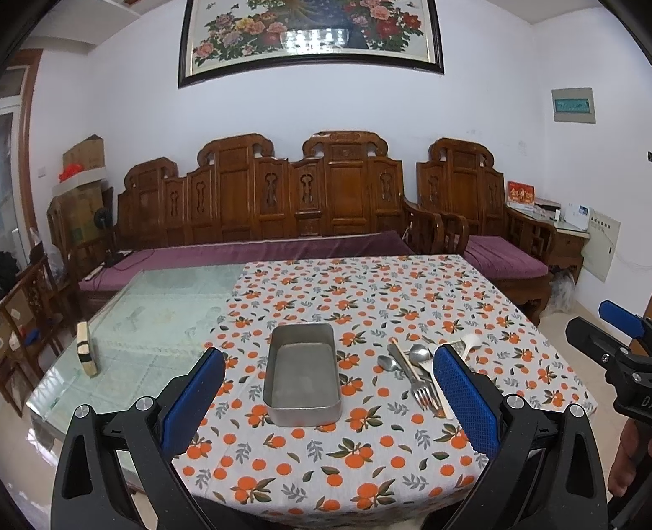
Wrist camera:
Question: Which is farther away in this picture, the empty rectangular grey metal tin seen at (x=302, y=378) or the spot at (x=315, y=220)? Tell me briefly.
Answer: The spot at (x=315, y=220) is deeper.

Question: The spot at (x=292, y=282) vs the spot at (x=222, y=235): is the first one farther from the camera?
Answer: No

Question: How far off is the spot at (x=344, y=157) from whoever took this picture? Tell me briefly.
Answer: Maybe 149.0 cm.

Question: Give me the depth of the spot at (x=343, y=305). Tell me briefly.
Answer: Somewhere near 67.1 cm.

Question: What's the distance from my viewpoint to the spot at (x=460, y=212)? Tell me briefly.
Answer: Estimated at 154.3 cm.

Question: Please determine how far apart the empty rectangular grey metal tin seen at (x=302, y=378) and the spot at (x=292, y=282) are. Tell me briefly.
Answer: Looks like 39.6 cm.

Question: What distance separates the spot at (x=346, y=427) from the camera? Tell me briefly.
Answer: It's about 34.6 cm away.

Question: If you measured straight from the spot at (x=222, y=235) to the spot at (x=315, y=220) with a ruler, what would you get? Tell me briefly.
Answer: That's roughly 61.4 cm.

